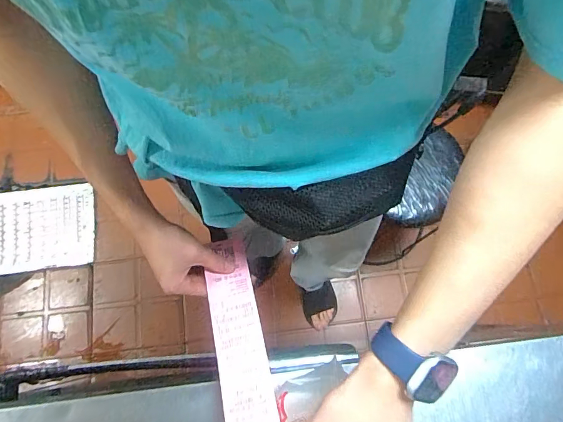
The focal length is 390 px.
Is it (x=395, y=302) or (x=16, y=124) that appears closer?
(x=395, y=302)

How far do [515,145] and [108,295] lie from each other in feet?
4.267

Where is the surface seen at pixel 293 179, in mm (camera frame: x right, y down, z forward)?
(12, -28, 354)

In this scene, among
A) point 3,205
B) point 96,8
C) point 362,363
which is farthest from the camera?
point 3,205

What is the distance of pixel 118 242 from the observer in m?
1.331

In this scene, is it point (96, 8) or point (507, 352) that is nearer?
point (96, 8)

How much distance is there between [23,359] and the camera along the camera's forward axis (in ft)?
3.979

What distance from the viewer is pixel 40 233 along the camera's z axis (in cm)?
137.2

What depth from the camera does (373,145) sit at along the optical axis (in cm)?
31.9

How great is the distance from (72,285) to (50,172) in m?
0.427

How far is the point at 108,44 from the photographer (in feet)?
0.728

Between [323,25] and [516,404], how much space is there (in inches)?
20.85

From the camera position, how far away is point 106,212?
4.478ft

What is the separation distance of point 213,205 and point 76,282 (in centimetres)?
109.9

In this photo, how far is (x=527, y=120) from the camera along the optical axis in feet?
0.782

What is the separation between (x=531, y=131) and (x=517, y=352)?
40.4 cm

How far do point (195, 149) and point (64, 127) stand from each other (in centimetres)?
16.0

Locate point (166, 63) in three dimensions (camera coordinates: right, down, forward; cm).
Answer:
(-6.9, -8.9, 23.8)

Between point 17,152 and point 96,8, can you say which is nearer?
point 96,8

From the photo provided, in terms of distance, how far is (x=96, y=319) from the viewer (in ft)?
4.108

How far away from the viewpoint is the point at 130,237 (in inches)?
52.59

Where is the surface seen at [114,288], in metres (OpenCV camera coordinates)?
(-0.545, 0.255, 1.291)

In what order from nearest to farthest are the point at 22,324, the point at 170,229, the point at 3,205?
1. the point at 170,229
2. the point at 22,324
3. the point at 3,205
